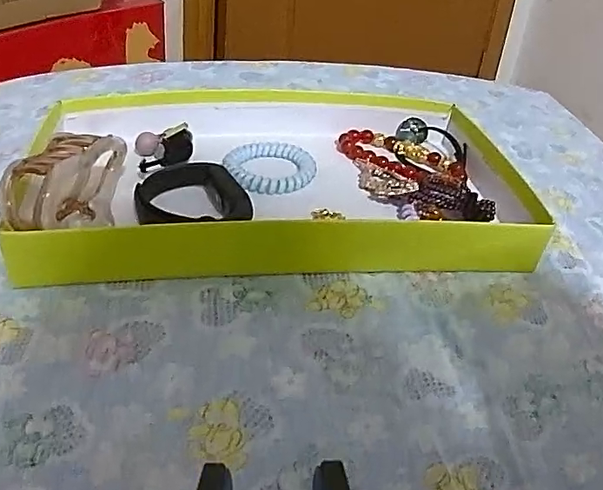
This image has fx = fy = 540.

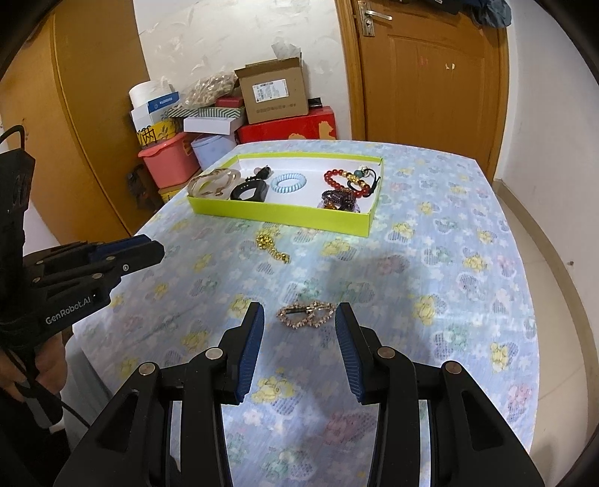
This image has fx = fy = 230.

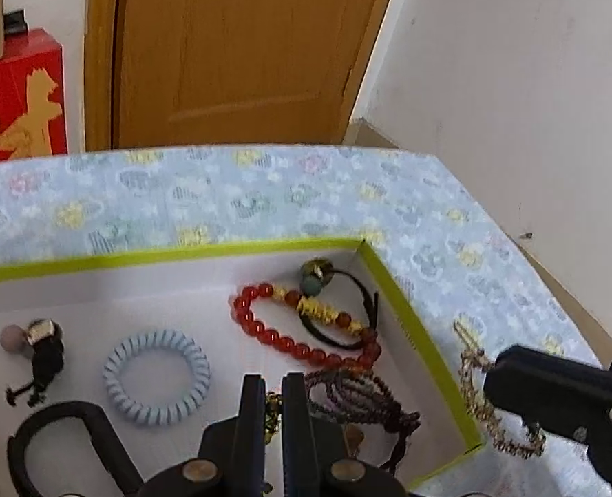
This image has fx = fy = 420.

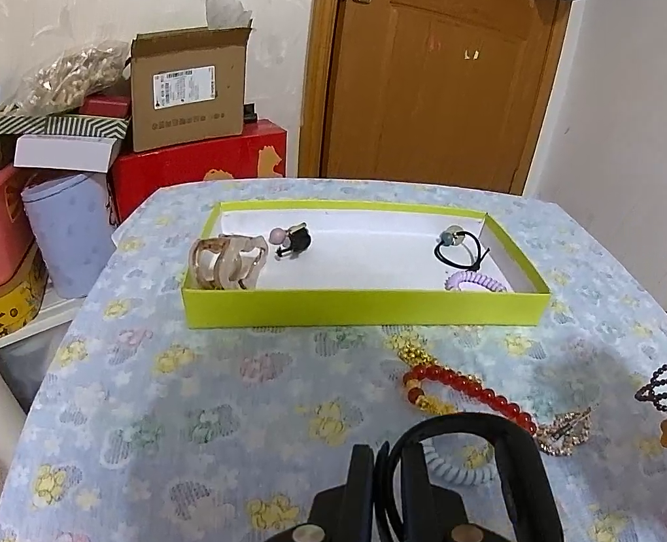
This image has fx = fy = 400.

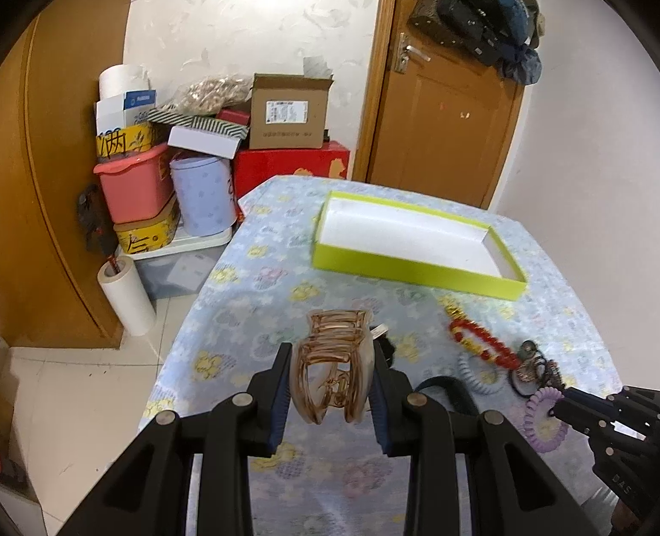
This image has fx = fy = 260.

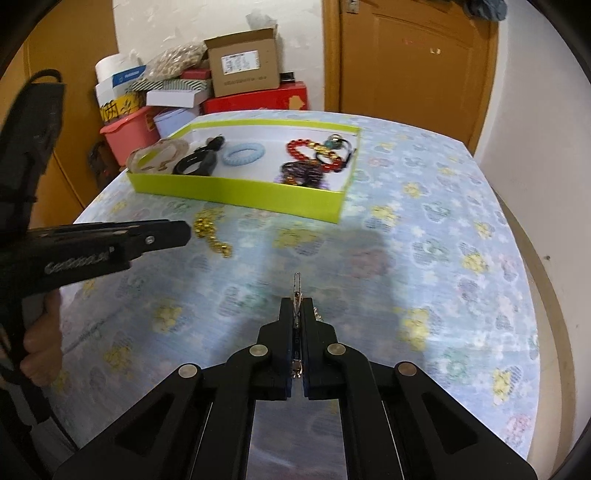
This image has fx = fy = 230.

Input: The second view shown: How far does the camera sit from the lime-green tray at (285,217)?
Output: Roughly 0.277 metres.
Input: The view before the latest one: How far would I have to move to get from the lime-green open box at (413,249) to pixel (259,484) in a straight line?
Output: Roughly 0.320 metres.
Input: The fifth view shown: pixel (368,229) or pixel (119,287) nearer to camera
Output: Pixel (368,229).
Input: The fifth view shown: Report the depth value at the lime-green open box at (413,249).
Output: Roughly 0.345 metres.
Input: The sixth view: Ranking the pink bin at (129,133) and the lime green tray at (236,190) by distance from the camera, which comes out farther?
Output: The pink bin.
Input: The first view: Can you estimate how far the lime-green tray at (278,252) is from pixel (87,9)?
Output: Roughly 0.705 metres.
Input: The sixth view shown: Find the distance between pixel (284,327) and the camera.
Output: Roughly 0.093 metres.
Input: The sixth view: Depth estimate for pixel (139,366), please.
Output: Roughly 0.114 metres.
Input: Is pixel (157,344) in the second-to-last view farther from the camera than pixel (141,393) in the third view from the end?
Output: Yes.
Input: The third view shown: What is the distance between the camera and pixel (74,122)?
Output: Roughly 0.814 metres.
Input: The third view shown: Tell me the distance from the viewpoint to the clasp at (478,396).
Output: Roughly 0.141 metres.
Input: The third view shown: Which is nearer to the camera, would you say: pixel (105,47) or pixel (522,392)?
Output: Pixel (522,392).
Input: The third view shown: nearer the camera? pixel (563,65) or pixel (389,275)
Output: Pixel (389,275).
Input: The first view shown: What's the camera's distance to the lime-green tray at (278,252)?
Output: Roughly 0.244 metres.
